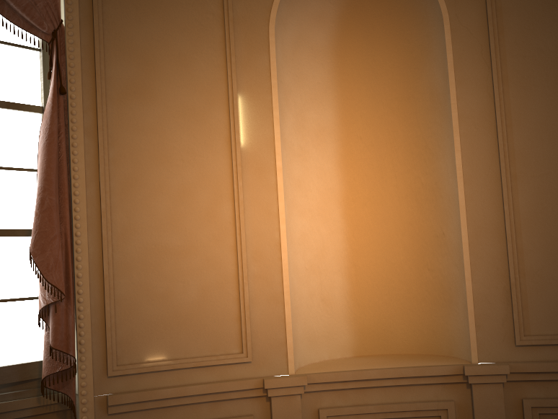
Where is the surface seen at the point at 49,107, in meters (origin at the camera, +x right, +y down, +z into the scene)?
(-1.07, -0.47, 3.00)

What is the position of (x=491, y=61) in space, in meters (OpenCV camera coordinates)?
(1.10, -0.77, 3.31)

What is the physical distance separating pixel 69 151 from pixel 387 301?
6.34ft

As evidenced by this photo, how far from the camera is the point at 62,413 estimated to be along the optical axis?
10.4 ft

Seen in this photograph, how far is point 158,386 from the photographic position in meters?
3.10

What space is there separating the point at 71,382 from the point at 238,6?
6.76ft

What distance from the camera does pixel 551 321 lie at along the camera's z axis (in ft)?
10.3

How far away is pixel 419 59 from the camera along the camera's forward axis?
3649 millimetres

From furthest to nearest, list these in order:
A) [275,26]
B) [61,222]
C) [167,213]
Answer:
[275,26] > [167,213] > [61,222]

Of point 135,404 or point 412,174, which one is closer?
point 135,404

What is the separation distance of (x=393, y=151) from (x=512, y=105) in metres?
0.75

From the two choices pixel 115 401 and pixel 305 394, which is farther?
pixel 305 394

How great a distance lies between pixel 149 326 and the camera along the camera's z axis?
311cm

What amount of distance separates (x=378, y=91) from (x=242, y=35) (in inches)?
36.5

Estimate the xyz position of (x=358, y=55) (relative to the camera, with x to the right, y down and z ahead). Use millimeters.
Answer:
(480, -928, 3855)

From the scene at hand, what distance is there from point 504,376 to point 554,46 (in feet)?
5.50

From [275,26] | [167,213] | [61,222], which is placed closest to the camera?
[61,222]

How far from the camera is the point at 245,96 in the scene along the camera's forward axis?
3341 mm

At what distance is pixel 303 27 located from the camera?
374 centimetres

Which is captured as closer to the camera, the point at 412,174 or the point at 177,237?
the point at 177,237

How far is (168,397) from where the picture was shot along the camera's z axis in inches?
120

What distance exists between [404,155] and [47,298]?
2082 millimetres

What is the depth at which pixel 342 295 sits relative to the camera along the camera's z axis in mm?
3712
